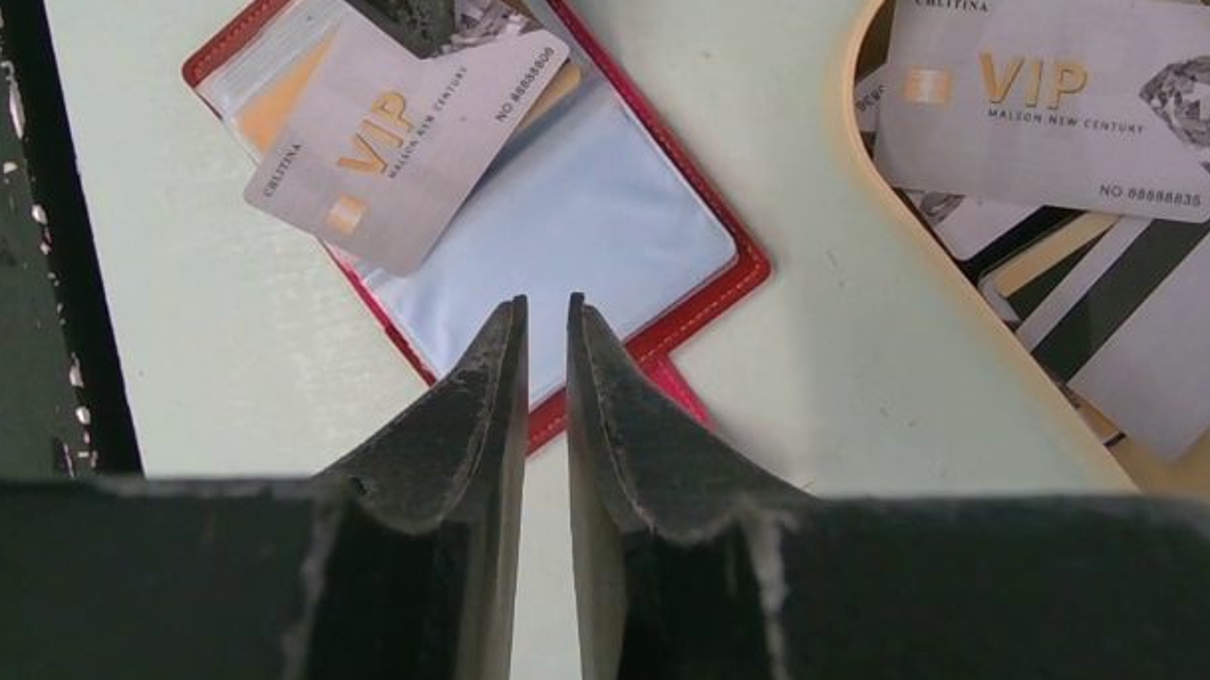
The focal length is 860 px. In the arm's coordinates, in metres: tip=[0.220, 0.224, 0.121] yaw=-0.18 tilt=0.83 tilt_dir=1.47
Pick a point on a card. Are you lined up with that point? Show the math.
Card: pixel (1058, 98)
Going straight down, the gripper lands at: (578, 260)
Offset right in the image ≈ 0.123 m
Offset up in the image ≈ 0.045 m
Image right, in the arm's axes = (cos(yaw), sin(yaw)) = (cos(-0.18), sin(-0.18)) = (0.984, -0.179)
Image up, in the arm's axes = (-sin(yaw), cos(yaw)) = (0.179, 0.984)
Move = offset right × image right + offset up × image up = 0.123 × (0.984, -0.179) + 0.045 × (0.179, 0.984) = (0.129, 0.022) m
New position = tip + move = (0.220, 0.224) + (0.129, 0.022) = (0.349, 0.246) m
Length of the move = √(0.129² + 0.022²) = 0.131 m
Lined up (within 0.02 m)? 0.131 ≥ 0.02, so no
